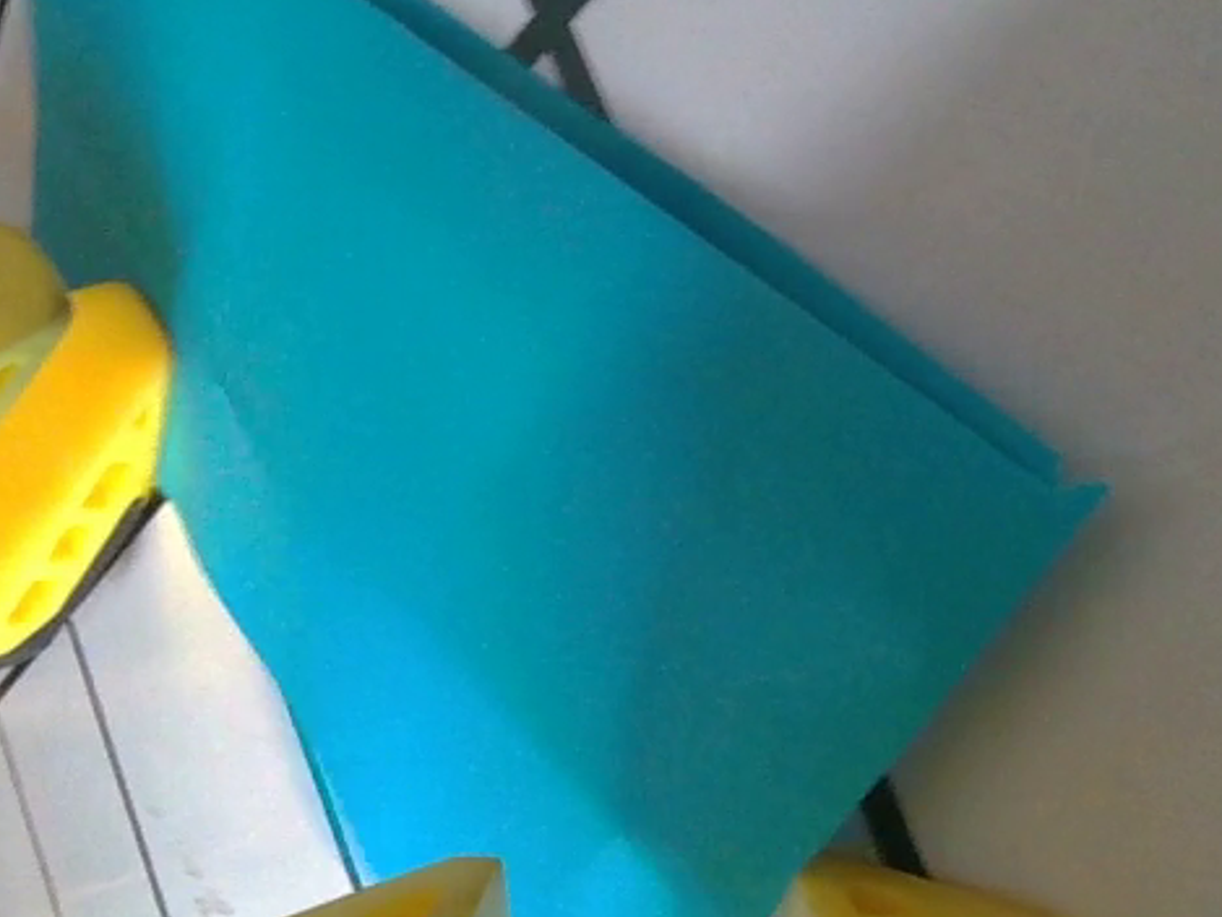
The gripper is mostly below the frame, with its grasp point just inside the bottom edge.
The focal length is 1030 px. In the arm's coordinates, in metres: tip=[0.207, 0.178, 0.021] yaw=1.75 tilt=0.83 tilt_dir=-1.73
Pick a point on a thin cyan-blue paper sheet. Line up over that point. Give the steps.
Thin cyan-blue paper sheet: at (605, 543)
Spot straight below the gripper: (705, 869)
Gap right in the picture ~ -0.012 m
Gap up in the picture ~ 0.031 m
Picture right, in the arm's axes = (cos(yaw), sin(yaw)) = (cos(1.75), sin(1.75)) = (-0.178, 0.984)
Picture up, in the arm's axes = (-sin(yaw), cos(yaw)) = (-0.984, -0.178)
Move = gap right * picture right + gap up * picture up = -0.012 * (-0.178, 0.984) + 0.031 * (-0.984, -0.178) = (-0.028, -0.017) m
Target = tip + move = (0.207, 0.178) + (-0.028, -0.017) = (0.179, 0.161) m
Length of the move = sqrt((-0.028)**2 + (-0.017)**2) = 0.033 m
Lined up before the move (within 0.02 m)? 0.033 >= 0.02, so no
